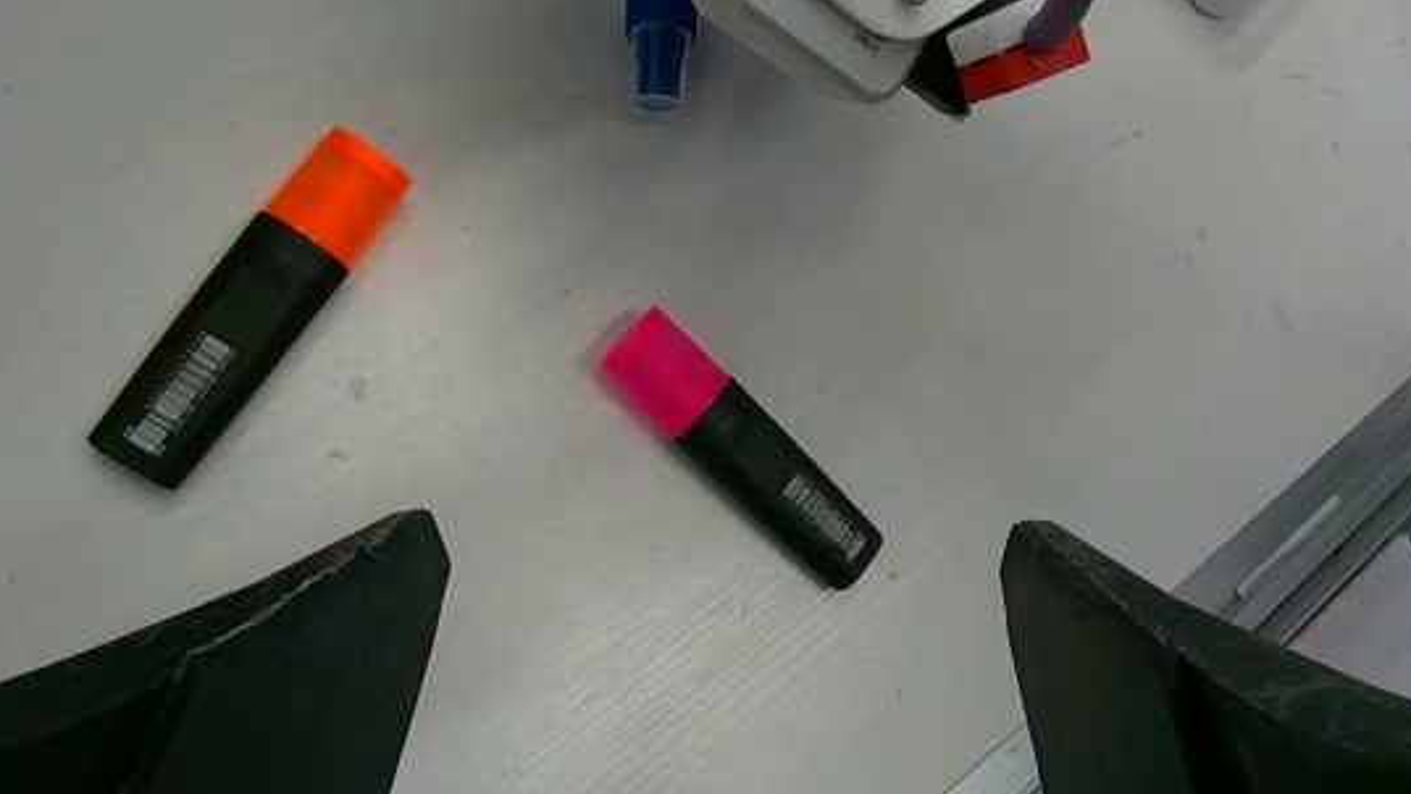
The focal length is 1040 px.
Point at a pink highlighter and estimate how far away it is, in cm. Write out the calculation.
Position in the image: (666, 377)
Edges: (624, 334), (862, 572)
Apparent size = sqrt((862 - 624)**2 + (572 - 334)**2) = 337 px
Physical size ~ 10.4 cm
Depth = focal length * physical size / apparent size = 1040 * 10.4 / 337 = 32.1 cm
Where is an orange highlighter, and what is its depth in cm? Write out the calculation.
Position in the image: (306, 243)
Edges: (126, 466), (376, 151)
Apparent size = sqrt((376 - 126)**2 + (466 - 151)**2) = 402 px
Physical size ~ 10.4 cm
Depth = focal length * physical size / apparent size = 1040 * 10.4 / 402 = 26.9 cm
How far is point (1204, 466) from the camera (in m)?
0.40
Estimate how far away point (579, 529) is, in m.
0.30
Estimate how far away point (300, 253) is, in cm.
27.0
